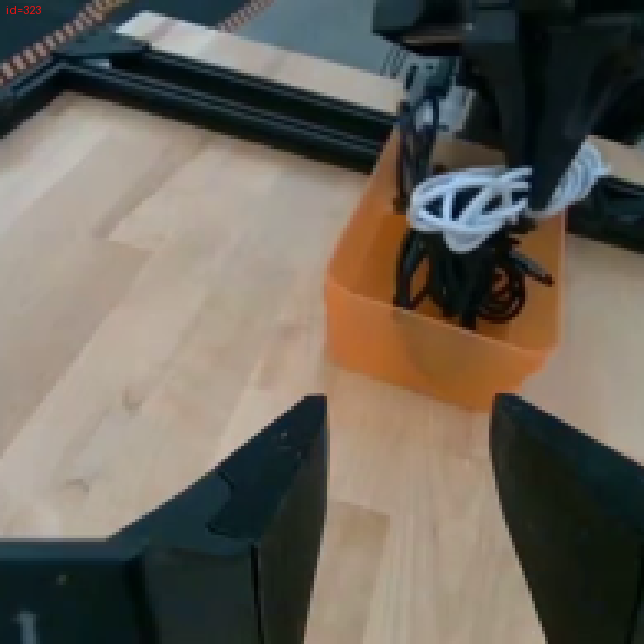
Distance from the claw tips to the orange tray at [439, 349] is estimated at 19.5 centimetres.
